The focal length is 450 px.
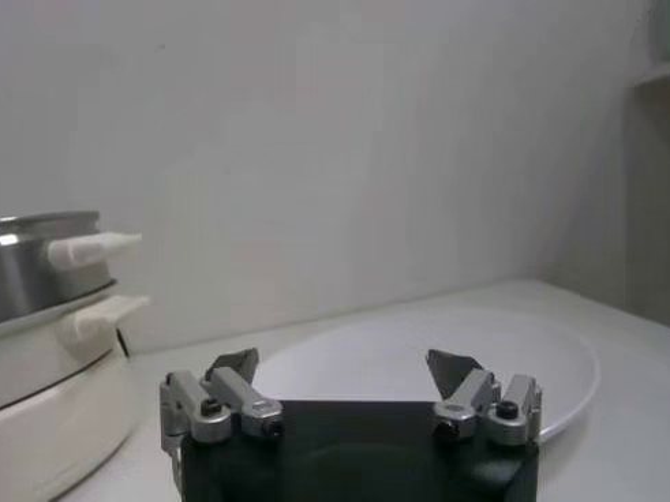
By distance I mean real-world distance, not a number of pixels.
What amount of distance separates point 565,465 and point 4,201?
0.803 m

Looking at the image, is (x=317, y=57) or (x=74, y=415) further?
(x=317, y=57)

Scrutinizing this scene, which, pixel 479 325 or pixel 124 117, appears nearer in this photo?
pixel 479 325

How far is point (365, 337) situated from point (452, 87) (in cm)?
43.0

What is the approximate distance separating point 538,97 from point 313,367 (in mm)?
578

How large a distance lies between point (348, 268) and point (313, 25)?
0.380 m

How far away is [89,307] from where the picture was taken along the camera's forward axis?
37.6cm

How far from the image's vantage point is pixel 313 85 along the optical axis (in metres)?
0.690

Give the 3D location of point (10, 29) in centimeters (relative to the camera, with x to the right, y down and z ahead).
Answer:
(-48.1, -32.8, 64.3)

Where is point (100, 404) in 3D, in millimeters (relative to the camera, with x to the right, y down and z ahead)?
(-205, 134, 382)

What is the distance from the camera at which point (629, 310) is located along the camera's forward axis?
2.701 ft

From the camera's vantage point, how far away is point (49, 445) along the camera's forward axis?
1.091ft

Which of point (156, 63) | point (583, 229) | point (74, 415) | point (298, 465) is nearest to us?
point (298, 465)

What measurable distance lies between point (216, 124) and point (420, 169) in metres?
0.331

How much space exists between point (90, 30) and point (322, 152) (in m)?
0.389

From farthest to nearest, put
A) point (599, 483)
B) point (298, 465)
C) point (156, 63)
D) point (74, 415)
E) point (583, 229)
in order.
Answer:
point (583, 229)
point (156, 63)
point (74, 415)
point (599, 483)
point (298, 465)

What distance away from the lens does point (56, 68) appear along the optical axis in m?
0.654

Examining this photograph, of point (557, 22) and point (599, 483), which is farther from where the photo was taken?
point (557, 22)

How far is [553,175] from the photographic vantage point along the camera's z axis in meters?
0.762

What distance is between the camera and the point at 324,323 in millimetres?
713

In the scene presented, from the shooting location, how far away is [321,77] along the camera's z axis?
0.690 m

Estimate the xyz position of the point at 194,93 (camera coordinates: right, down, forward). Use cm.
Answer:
(-21.5, -24.0, 67.4)

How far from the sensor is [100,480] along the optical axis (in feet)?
1.199
